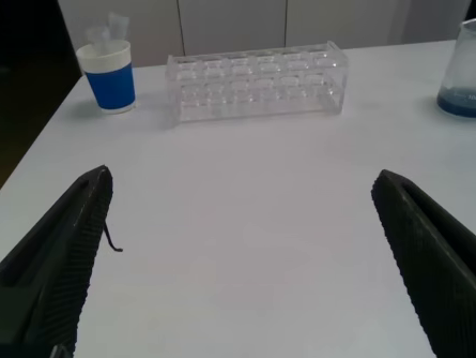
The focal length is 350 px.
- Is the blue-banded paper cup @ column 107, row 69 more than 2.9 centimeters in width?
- Yes.
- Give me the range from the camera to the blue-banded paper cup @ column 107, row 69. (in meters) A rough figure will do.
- 0.49 meters.
